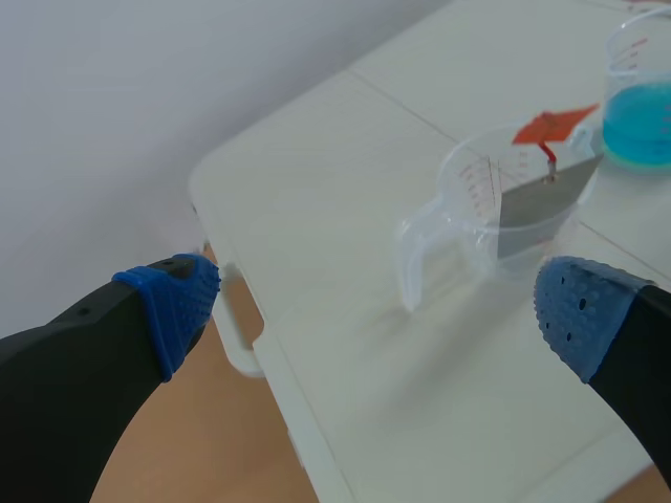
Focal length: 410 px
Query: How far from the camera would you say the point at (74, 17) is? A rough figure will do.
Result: 519 mm
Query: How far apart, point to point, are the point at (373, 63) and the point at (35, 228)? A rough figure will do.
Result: 579 mm
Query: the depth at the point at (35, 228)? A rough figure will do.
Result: 645 mm
